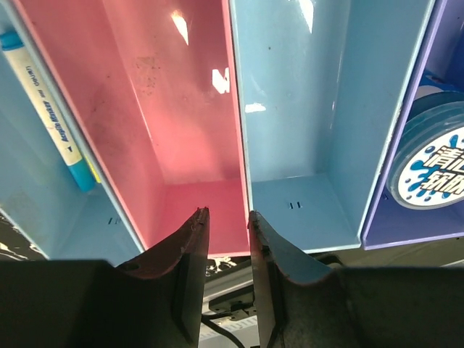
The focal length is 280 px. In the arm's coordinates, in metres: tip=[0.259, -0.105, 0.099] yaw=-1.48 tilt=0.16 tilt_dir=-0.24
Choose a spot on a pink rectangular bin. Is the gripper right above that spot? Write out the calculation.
Pink rectangular bin: at (139, 67)
Going straight down, the gripper lands at: (225, 128)
Offset right in the picture ≈ -0.054 m
Offset up in the picture ≈ 0.047 m
Picture right, in the arm's axes = (cos(yaw), sin(yaw)) = (cos(-1.48), sin(-1.48)) = (0.091, -0.996)
Picture up, in the arm's axes = (-sin(yaw), cos(yaw)) = (0.996, 0.091)
Move = offset right * picture right + offset up * picture up = -0.054 * (0.091, -0.996) + 0.047 * (0.996, 0.091) = (0.042, 0.058) m
Target = tip + move = (0.259, -0.105) + (0.042, 0.058) = (0.301, -0.047) m
Length of the move = sqrt(0.042^2 + 0.058^2) = 0.072 m
Lined up (within 0.02 m)? 0.072 >= 0.02, so no
